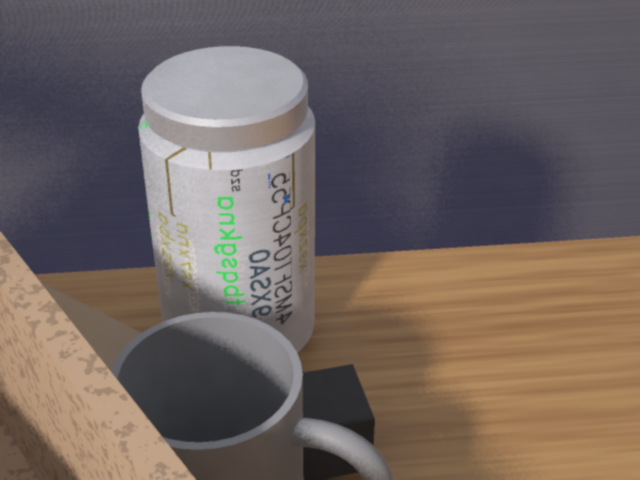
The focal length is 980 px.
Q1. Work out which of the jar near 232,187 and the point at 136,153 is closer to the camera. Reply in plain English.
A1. The jar near 232,187 is the nearer one.

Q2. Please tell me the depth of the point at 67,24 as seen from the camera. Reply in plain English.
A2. About 82.2 cm.

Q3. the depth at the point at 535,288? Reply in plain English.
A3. I'd estimate 51.8 cm.

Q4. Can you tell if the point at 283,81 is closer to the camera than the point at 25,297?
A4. nope

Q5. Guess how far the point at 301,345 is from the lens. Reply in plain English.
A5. 46.9 cm, roughly.

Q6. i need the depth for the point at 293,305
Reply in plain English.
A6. That's 44.8 cm.

